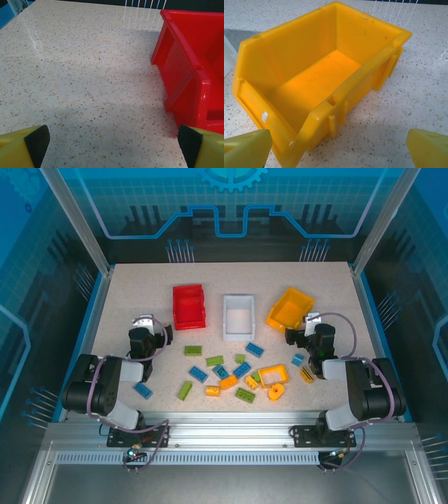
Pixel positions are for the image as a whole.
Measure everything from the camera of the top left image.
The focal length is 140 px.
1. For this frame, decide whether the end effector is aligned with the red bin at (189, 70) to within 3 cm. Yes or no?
No.
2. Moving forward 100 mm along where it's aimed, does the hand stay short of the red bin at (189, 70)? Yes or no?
No.
